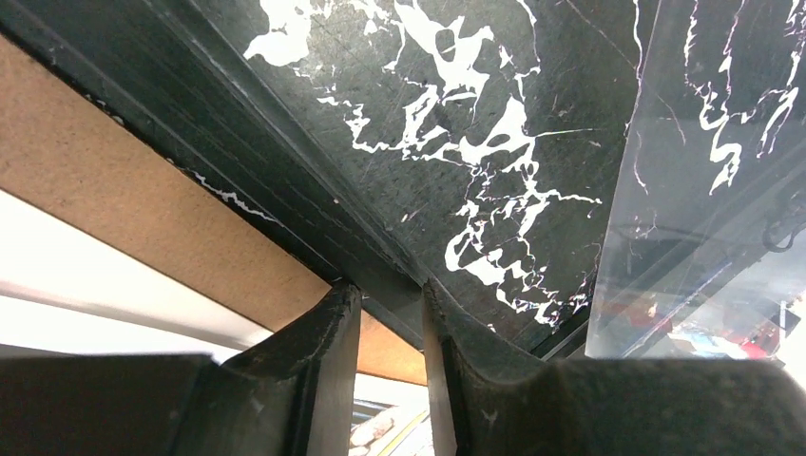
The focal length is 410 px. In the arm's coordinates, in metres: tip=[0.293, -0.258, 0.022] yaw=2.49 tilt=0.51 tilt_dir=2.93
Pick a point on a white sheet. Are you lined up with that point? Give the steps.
White sheet: at (76, 266)
Where the gripper would land: (381, 269)
Gap right in the image: about -0.083 m
Gap up in the image: about 0.038 m
Image right, in the arm's axes = (cos(yaw), sin(yaw)) = (cos(2.49), sin(2.49)) = (-0.795, 0.606)
Image up, in the arm's axes = (-sin(yaw), cos(yaw)) = (-0.606, -0.795)
Move = gap right * image right + gap up * image up = -0.083 * (-0.795, 0.606) + 0.038 * (-0.606, -0.795) = (0.043, -0.081) m
Target = tip + move = (0.293, -0.258) + (0.043, -0.081) = (0.336, -0.339) m
Length of the move = sqrt(0.043^2 + (-0.081)^2) = 0.092 m
Lined up (within 0.02 m)? 0.092 >= 0.02, so no
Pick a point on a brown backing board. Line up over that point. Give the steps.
Brown backing board: at (114, 180)
Where the gripper would land: (381, 269)
Gap right in the image: about -0.068 m
Gap up in the image: about 0.058 m
Image right, in the arm's axes = (cos(yaw), sin(yaw)) = (cos(2.49), sin(2.49)) = (-0.795, 0.606)
Image up, in the arm's axes = (-sin(yaw), cos(yaw)) = (-0.606, -0.795)
Move = gap right * image right + gap up * image up = -0.068 * (-0.795, 0.606) + 0.058 * (-0.606, -0.795) = (0.019, -0.087) m
Target = tip + move = (0.293, -0.258) + (0.019, -0.087) = (0.312, -0.345) m
Length of the move = sqrt(0.019^2 + (-0.087)^2) = 0.089 m
Lined up before moving (within 0.02 m)? 0.089 >= 0.02, so no
